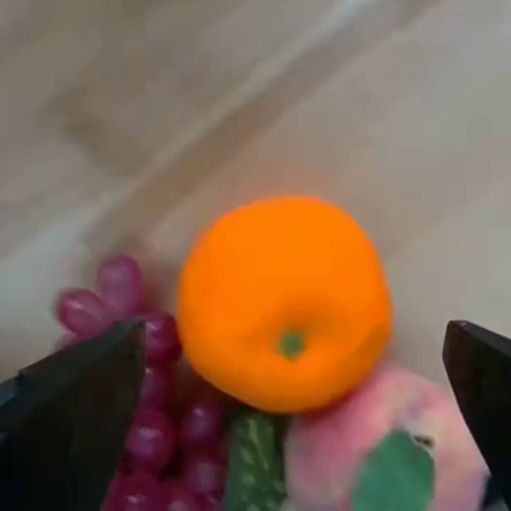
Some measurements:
> Is the pink peach located at 377,465 still farther away than 70 mm along the line the tool tip is pointing?
1) No
2) Yes
1
> Would the orange located at 284,299 remain out ahead of the end effector after it moves 22 mm forward?
1) No
2) Yes
2
> Before approaching the pink peach located at 377,465, how far must I move horizontally and vertically to be lined up?
1) right 30 mm, then down 69 mm
2) left 30 mm, then up 69 mm
3) left 30 mm, then down 69 mm
4) right 30 mm, then up 69 mm
1
> left/right distance from the fingertips to the orange located at 284,299
(in millimetres) A rough figure will do.
Left 3 mm.
